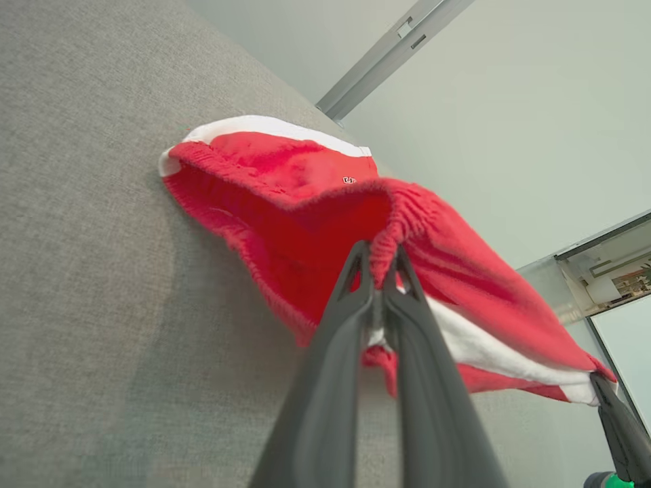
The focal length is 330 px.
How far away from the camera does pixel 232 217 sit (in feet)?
0.673

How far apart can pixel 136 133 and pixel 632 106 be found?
1.056 m

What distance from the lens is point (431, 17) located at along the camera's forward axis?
60.2 centimetres

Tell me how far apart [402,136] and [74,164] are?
0.745 metres

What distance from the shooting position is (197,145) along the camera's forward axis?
0.208 meters

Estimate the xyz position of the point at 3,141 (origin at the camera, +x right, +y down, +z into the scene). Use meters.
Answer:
(-0.157, -0.050, 0.170)

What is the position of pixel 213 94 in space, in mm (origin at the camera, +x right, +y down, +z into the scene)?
(-96, -130, 292)

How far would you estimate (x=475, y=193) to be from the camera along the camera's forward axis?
0.963 metres

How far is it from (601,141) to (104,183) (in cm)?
109.2

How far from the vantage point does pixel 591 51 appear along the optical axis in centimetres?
62.8

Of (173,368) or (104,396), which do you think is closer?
(104,396)

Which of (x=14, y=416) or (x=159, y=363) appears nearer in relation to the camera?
(x=14, y=416)

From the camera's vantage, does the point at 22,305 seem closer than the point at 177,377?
Yes

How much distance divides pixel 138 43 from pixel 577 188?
114.7 cm

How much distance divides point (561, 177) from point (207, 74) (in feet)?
3.311

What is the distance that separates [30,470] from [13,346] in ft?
0.161

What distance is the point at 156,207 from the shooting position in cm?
20.9

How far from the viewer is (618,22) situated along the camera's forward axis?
58.0 cm

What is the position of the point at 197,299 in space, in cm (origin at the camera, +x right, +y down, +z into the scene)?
(-7.3, 3.2, 20.1)

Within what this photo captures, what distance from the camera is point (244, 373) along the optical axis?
0.663 ft

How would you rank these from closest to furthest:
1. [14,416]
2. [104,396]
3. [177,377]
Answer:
[14,416]
[104,396]
[177,377]

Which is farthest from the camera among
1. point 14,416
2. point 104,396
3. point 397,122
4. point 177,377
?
point 397,122

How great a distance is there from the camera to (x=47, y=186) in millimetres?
175
